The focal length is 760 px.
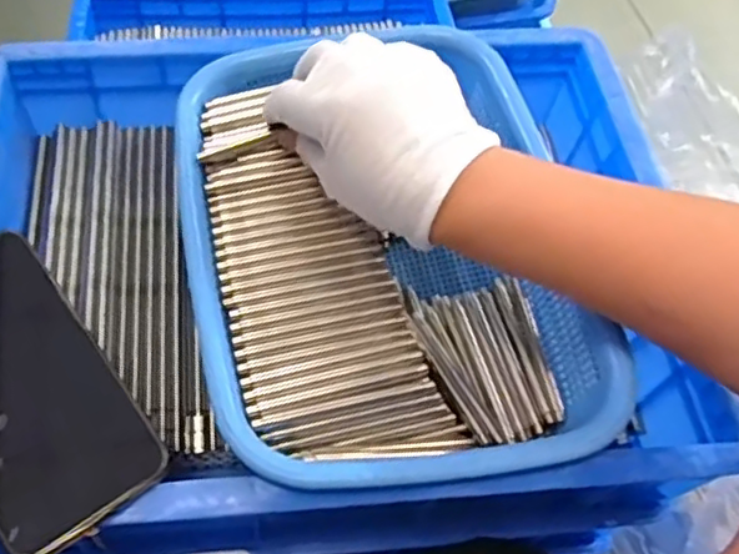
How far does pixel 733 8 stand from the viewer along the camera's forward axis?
50.34 inches

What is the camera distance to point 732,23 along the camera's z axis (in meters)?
1.26

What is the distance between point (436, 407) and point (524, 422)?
57 millimetres

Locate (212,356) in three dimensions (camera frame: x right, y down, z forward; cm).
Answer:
(-7.8, 3.9, 36.9)

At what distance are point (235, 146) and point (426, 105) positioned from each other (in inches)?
4.75

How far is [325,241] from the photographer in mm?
432

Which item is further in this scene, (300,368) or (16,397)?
(300,368)

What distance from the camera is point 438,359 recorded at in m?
0.42

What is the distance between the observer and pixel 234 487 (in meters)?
0.34

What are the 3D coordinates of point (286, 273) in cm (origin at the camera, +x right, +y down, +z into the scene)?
(-4.6, -0.2, 41.6)

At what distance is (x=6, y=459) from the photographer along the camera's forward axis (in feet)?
1.07

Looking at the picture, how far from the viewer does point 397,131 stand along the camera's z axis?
1.259ft

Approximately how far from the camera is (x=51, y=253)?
460 mm

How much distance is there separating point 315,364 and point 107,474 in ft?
0.37

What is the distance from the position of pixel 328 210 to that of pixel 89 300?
0.15 meters

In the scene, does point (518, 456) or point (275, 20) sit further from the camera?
point (275, 20)

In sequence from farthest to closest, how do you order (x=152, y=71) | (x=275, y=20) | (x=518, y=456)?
(x=275, y=20)
(x=152, y=71)
(x=518, y=456)

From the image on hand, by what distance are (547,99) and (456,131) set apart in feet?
0.62

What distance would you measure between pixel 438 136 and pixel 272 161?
11.6 cm

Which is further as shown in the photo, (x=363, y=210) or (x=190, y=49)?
(x=190, y=49)

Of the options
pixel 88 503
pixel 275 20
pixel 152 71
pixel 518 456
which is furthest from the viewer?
pixel 275 20

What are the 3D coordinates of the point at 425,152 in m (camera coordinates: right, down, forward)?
(0.027, -0.062, 0.380)

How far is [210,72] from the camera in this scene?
1.518 feet
